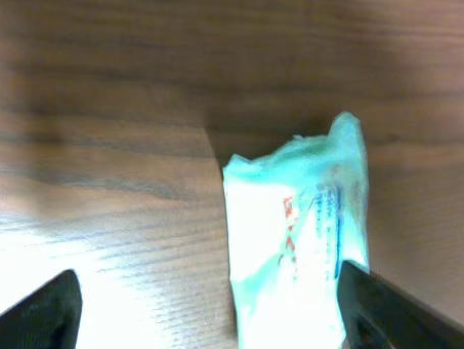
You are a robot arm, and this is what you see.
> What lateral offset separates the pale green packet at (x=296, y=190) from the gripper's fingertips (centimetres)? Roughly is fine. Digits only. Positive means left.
-4
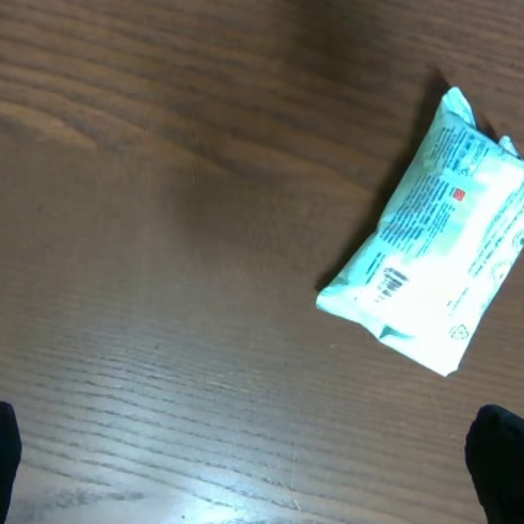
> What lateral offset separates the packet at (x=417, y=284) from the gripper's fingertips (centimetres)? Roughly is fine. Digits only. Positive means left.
-9
